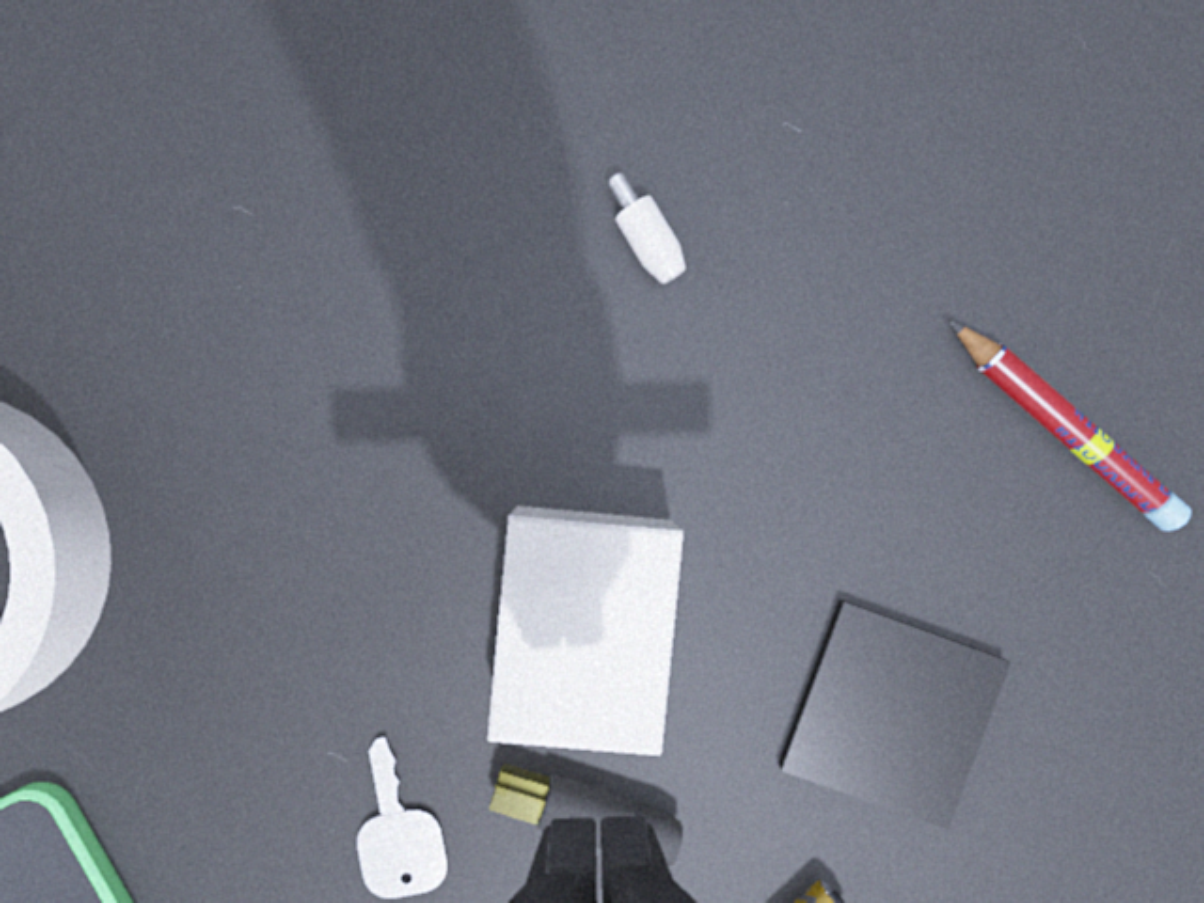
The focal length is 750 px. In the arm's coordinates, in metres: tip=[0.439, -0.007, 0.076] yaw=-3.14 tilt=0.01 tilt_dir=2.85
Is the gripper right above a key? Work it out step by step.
Key: pixel (399, 838)
Spot straight below the gripper: (593, 736)
Error right in the image ≈ -0.059 m
Error up in the image ≈ -0.040 m
Image right, in the arm's axes = (cos(yaw), sin(yaw)) = (cos(-3.14), sin(-3.14)) = (-1.000, -0.002)
Image up, in the arm's axes = (-sin(yaw), cos(yaw)) = (0.002, -1.000)
Move = error right × image right + error up × image up = -0.059 × (-1.000, -0.002) + (-0.040) × (0.002, -1.000) = (0.059, 0.040) m
Goal = tip + move = (0.439, -0.007) + (0.059, 0.040) = (0.498, 0.033) m
Distance to move = √(0.059² + 0.040²) = 0.071 m
Lined up (within 0.02 m)? 0.071 ≥ 0.02, so no
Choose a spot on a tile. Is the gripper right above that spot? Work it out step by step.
Tile: pixel (892, 713)
Spot straight below the gripper: (593, 736)
Error right in the image ≈ 0.091 m
Error up in the image ≈ -0.005 m (as if seen from straight overhead; perspective puts the point's pixel above the landing spot)
Image right, in the arm's axes = (cos(yaw), sin(yaw)) = (cos(-3.14), sin(-3.14)) = (-1.000, -0.002)
Image up, in the arm's axes = (-sin(yaw), cos(yaw)) = (0.002, -1.000)
Move = error right × image right + error up × image up = 0.091 × (-1.000, -0.002) + (-0.005) × (0.002, -1.000) = (-0.091, 0.005) m
Goal = tip + move = (0.439, -0.007) + (-0.091, 0.005) = (0.348, -0.002) m
Distance to move = √((-0.091)² + 0.005²) = 0.091 m
Lined up (within 0.02 m)? 0.091 ≥ 0.02, so no
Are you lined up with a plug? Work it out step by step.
Plug: pixel (576, 800)
Spot straight below the gripper: (593, 736)
Error right in the image ≈ -0.005 m
Error up in the image ≈ -0.025 m
Image right, in the arm's axes = (cos(yaw), sin(yaw)) = (cos(-3.14), sin(-3.14)) = (-1.000, -0.002)
Image up, in the arm's axes = (-sin(yaw), cos(yaw)) = (0.002, -1.000)
Move = error right × image right + error up × image up = -0.005 × (-1.000, -0.002) + (-0.025) × (0.002, -1.000) = (0.005, 0.025) m
Goal = tip + move = (0.439, -0.007) + (0.005, 0.025) = (0.444, 0.018) m
Distance to move = √(0.005² + 0.025²) = 0.025 m
Lined up (within 0.02 m)? 0.025 ≥ 0.02, so no
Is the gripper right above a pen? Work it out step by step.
Pen: pixel (1075, 431)
Spot straight below the gripper: (593, 736)
Error right in the image ≈ 0.145 m
Error up in the image ≈ 0.079 m
Image right, in the arm's axes = (cos(yaw), sin(yaw)) = (cos(-3.14), sin(-3.14)) = (-1.000, -0.002)
Image up, in the arm's axes = (-sin(yaw), cos(yaw)) = (0.002, -1.000)
Move = error right × image right + error up × image up = 0.145 × (-1.000, -0.002) + 0.079 × (0.002, -1.000) = (-0.145, -0.079) m
Goal = tip + move = (0.439, -0.007) + (-0.145, -0.079) = (0.294, -0.086) m
Distance to move = √((-0.145)² + (-0.079)²) = 0.165 m
Lined up (within 0.02 m)? 0.165 ≥ 0.02, so no
